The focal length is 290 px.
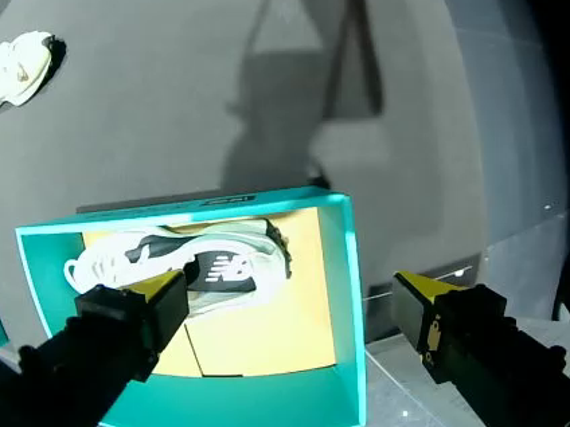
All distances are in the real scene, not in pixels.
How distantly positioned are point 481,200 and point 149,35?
1.931 feet

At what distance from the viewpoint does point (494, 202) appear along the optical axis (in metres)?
1.22

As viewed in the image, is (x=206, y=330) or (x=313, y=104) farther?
(x=206, y=330)

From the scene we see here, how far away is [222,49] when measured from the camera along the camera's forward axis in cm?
33.7

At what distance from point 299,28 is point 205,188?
0.846 ft

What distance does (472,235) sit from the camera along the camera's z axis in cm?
39.9

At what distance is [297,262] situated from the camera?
380mm

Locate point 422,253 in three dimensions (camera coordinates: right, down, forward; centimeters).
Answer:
(20.6, 6.5, 39.4)

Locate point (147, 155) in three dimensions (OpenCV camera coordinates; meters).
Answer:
(-0.190, -0.074, 0.352)

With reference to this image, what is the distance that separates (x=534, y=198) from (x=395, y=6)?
5.363 ft

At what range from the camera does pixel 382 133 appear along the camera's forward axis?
0.37m

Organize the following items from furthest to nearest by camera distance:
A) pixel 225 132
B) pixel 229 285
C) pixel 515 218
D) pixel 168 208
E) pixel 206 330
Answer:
pixel 515 218 > pixel 206 330 > pixel 225 132 > pixel 229 285 > pixel 168 208

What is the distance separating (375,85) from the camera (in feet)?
1.17

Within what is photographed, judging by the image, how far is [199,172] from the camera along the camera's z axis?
36.0 centimetres

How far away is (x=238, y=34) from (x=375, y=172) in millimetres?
274

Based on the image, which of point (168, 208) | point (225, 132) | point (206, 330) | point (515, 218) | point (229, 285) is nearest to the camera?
point (168, 208)

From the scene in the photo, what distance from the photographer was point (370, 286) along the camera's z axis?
395 mm

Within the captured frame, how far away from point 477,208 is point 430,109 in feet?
0.60

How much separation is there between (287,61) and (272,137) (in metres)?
0.11

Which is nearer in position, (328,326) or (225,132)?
(225,132)

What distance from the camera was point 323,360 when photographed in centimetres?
40.2

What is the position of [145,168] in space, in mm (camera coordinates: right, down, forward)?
(-192, -56, 355)

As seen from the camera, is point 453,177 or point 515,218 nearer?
point 453,177
